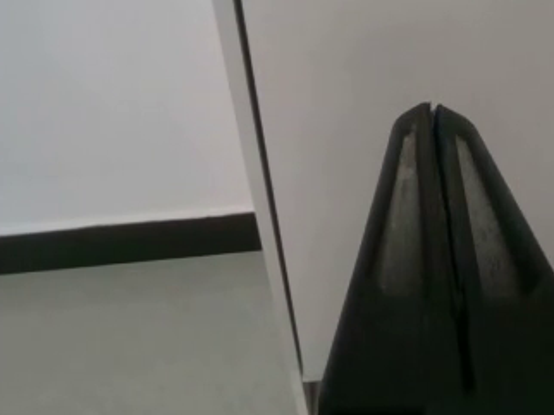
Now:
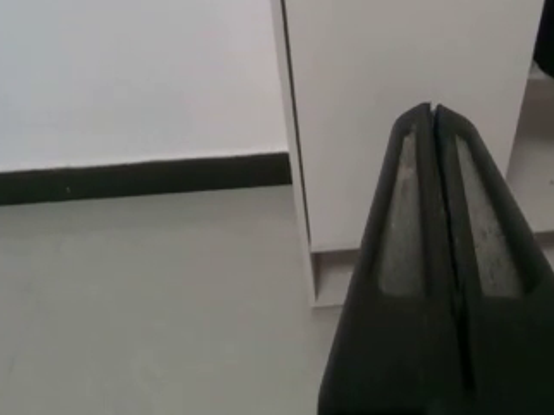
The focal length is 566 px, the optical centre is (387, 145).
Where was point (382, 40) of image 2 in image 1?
[410, 99]
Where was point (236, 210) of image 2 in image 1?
[204, 289]
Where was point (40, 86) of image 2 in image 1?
out of view
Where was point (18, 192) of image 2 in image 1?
out of view
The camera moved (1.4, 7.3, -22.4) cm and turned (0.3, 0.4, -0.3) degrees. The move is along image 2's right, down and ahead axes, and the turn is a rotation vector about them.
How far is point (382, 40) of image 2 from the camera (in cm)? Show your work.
In image 1: (410, 99)
Lens distortion: small
Without the rotation = (410, 99) rotated by (-0.3, -0.4, 0.3) degrees = (406, 102)
Parallax in y = 102 - 40 = 62 px
Pixels from centre = 102 - 145 = -43 px
Depth = (focal length × move down - pixels from centre × move ahead) / parallax = (566 × 7.3 - (-43) × (-22.4)) / 62 = (4131.8 - 963.2) / 62 = 3168.6 / 62 = 51.1 cm
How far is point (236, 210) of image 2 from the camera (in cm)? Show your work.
In image 1: (204, 289)
Lens distortion: small
Without the rotation = (204, 289) rotated by (-0.3, -0.4, 0.3) degrees = (199, 292)
Parallax in y = 292 - 210 = 82 px
Pixels from centre = 292 - 145 = 147 px
Depth = (focal length × move down - pixels from centre × move ahead) / parallax = (566 × 7.3 - 147 × (-22.4)) / 82 = (4131.8 - (-3292.8)) / 82 = 7424.6 / 82 = 90.5 cm
